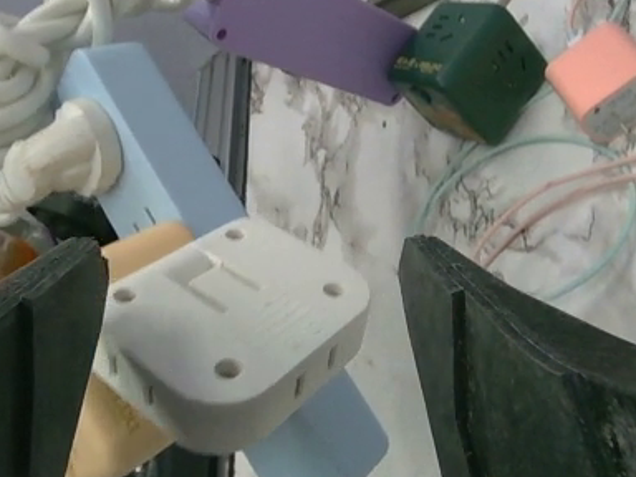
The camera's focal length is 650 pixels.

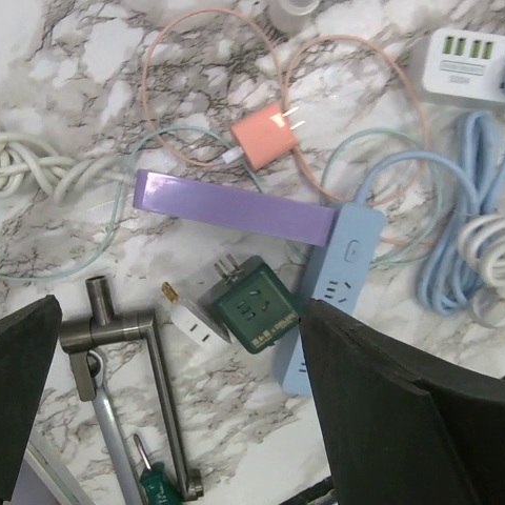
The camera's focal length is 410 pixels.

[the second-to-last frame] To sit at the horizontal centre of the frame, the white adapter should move right.
